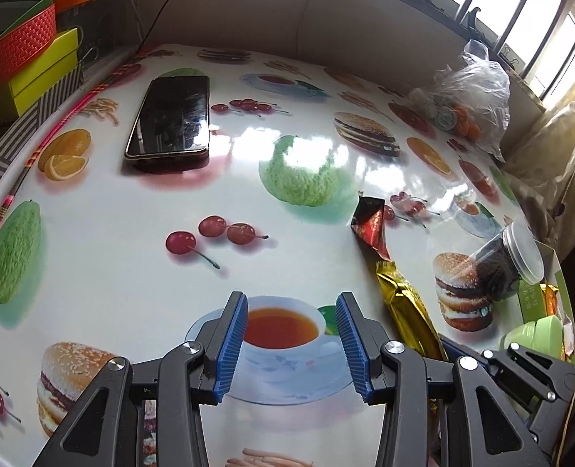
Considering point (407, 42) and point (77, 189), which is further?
point (407, 42)

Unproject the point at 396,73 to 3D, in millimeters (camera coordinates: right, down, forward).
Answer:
(230, -339, 429)

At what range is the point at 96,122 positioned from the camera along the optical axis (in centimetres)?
19.7

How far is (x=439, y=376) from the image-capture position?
63 mm

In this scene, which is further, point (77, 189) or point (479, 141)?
point (479, 141)

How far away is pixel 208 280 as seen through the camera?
150 mm

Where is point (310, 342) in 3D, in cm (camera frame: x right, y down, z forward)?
(1.4, 6.6, 14.4)

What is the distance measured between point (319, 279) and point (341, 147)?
15.6 cm

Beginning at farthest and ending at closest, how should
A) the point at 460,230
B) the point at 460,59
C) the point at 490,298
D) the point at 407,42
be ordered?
1. the point at 407,42
2. the point at 460,59
3. the point at 460,230
4. the point at 490,298

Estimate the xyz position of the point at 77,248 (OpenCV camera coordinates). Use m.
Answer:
(-0.146, 0.010, 0.133)

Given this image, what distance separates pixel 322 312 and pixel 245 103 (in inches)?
9.43

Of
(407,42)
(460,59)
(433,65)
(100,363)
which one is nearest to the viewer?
(100,363)

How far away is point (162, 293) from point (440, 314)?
0.206 m

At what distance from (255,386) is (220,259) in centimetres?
8.2

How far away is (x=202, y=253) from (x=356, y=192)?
0.143m

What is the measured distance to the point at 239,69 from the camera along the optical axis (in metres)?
0.319

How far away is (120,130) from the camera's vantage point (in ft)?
0.651

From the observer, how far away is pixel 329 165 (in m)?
0.234

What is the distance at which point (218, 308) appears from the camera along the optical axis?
0.143m

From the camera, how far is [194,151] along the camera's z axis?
0.631 feet

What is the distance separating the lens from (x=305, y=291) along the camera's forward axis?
0.530 feet

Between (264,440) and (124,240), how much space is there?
0.498 ft

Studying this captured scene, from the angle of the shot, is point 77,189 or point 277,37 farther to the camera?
point 277,37
